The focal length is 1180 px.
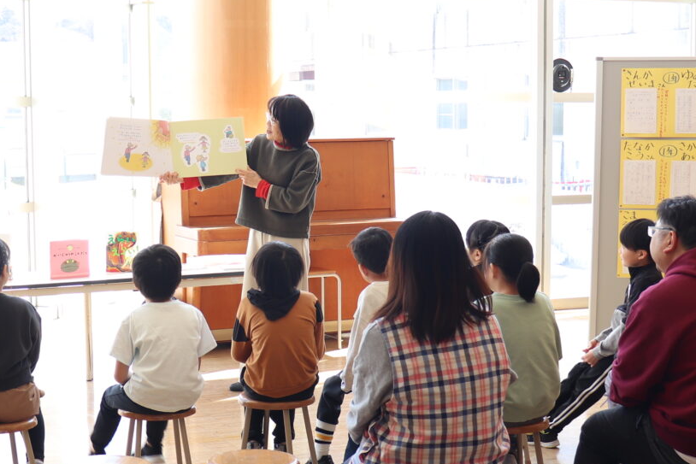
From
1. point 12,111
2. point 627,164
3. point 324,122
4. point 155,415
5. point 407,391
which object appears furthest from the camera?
point 324,122

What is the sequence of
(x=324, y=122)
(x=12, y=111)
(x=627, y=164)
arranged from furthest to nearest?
(x=324, y=122) → (x=12, y=111) → (x=627, y=164)

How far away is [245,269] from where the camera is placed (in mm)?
5966

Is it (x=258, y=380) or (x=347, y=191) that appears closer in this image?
(x=258, y=380)

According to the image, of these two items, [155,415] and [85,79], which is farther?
[85,79]

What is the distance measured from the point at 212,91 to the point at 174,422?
3.14 m

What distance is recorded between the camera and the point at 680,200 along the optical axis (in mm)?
3781

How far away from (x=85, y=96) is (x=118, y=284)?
236 centimetres

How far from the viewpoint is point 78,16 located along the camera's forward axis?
7.89 metres

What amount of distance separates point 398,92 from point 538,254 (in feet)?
5.64

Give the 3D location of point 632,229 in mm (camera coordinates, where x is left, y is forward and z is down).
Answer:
(-1058, 4611, -7)

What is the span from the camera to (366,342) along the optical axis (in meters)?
2.94

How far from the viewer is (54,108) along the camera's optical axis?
7.83m

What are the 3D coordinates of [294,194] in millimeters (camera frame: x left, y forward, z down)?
(256, 5612, -177)

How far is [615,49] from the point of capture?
897 cm

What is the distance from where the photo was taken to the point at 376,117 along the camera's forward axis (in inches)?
370

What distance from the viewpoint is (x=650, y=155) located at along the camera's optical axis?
6.48 meters

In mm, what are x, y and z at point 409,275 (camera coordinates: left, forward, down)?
(-144, 2877, 105)

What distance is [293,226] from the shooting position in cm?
570

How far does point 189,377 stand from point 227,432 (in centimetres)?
133

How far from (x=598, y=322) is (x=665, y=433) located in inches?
114

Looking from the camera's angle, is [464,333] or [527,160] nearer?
[464,333]

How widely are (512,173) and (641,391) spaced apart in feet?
17.4
